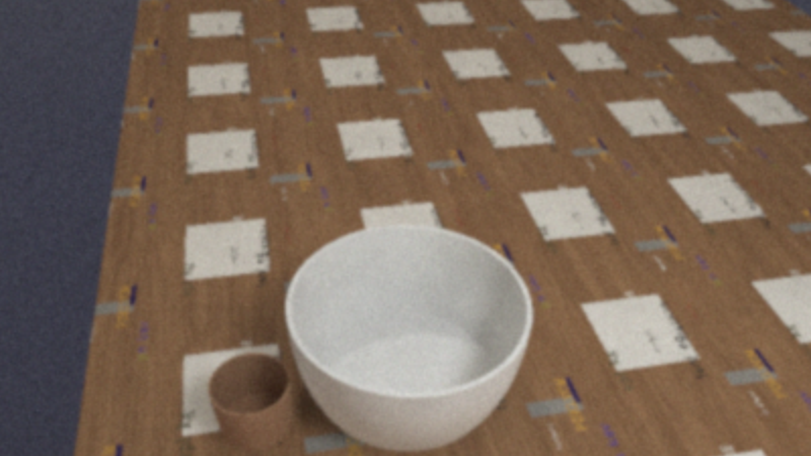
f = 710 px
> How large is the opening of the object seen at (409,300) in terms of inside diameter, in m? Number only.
0.175
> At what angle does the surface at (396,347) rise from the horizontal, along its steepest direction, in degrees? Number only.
0
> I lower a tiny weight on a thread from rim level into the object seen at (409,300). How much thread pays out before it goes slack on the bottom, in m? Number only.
0.083
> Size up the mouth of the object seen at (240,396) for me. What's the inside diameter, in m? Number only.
0.056
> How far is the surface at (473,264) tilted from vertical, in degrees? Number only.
4
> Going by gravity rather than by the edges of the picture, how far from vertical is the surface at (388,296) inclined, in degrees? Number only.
19
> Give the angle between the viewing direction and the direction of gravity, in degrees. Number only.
52
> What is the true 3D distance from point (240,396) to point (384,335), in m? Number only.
0.132
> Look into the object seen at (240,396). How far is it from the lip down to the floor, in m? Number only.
0.044
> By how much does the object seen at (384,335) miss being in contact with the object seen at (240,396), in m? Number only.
0.007
